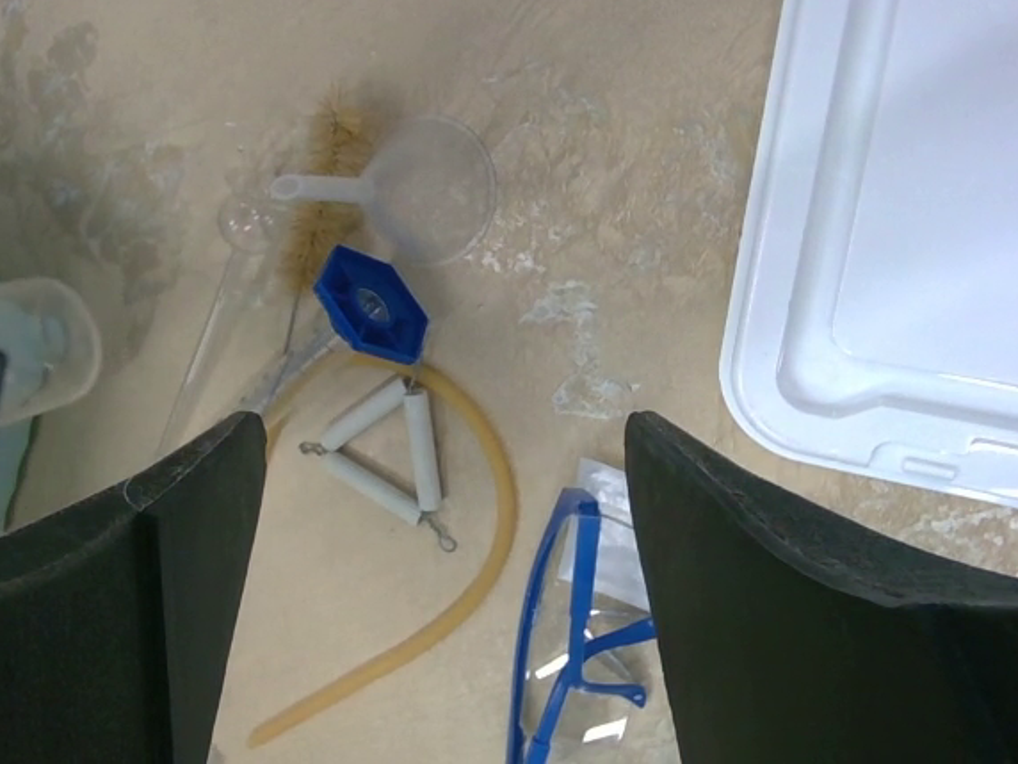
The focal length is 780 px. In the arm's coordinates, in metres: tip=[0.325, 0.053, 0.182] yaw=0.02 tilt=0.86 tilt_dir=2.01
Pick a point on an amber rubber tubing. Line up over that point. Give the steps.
Amber rubber tubing: pixel (413, 647)
Going straight down, the gripper lands at: (635, 336)
Offset right in the picture ~ -0.102 m
Offset up in the picture ~ -0.155 m
Picture right, in the arm's axes = (cos(yaw), sin(yaw)) = (cos(0.02), sin(0.02)) = (1.000, 0.020)
Picture up, in the arm's axes = (-sin(yaw), cos(yaw)) = (-0.020, 1.000)
Move = offset right * picture right + offset up * picture up = -0.102 * (1.000, 0.020) + (-0.155) * (-0.020, 1.000) = (-0.099, -0.157) m
Goal = tip + move = (0.325, 0.053) + (-0.099, -0.157) = (0.226, -0.104) m
Distance to move = sqrt((-0.099)**2 + (-0.157)**2) = 0.186 m
Lined up before the move (within 0.02 m)? 0.186 >= 0.02, so no
